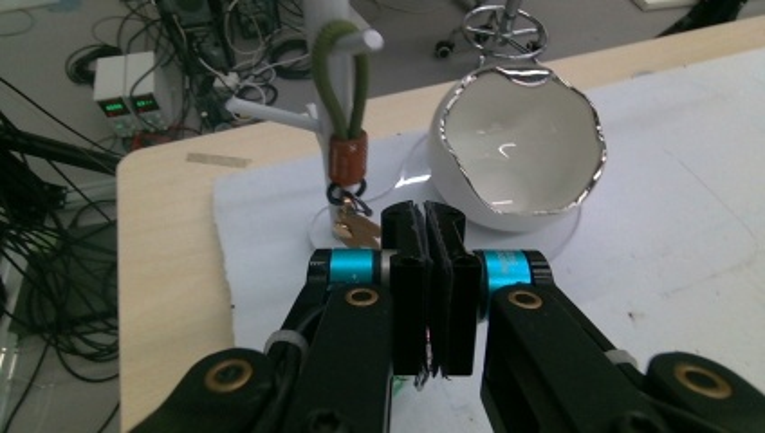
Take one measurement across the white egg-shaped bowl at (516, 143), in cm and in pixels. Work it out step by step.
Real size: about 12.7 cm
Edge pixels: (446, 98), (583, 198)
Apparent size = sqrt((583 - 446)^2 + (198 - 98)^2) = 170 px
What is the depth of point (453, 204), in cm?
30.7
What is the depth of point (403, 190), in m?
0.36
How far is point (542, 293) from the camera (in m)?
0.07
